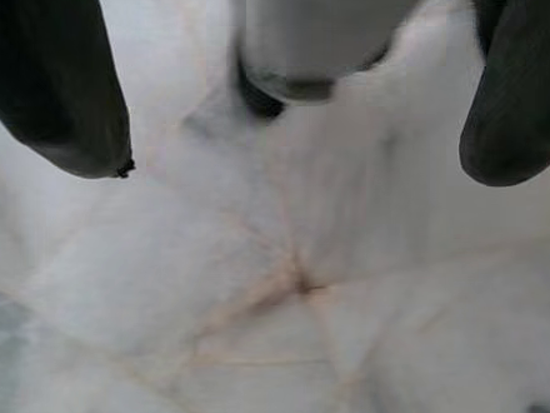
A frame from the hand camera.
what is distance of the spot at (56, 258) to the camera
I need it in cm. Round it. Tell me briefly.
In this image, the depth of the spot at (56, 258) is roughly 62cm.
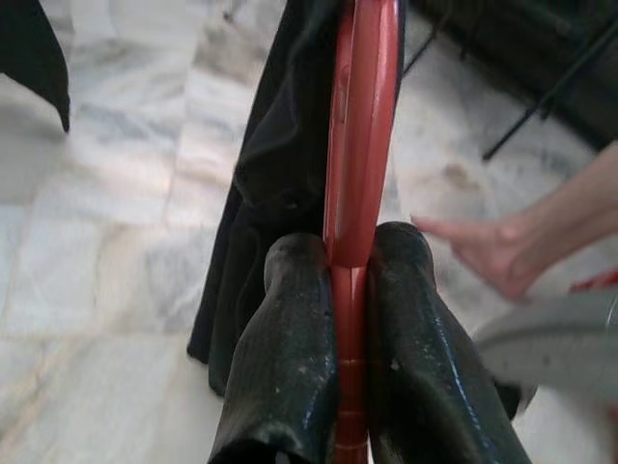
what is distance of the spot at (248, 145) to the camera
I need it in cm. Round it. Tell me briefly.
In this image, the depth of the spot at (248, 145) is roughly 14cm.
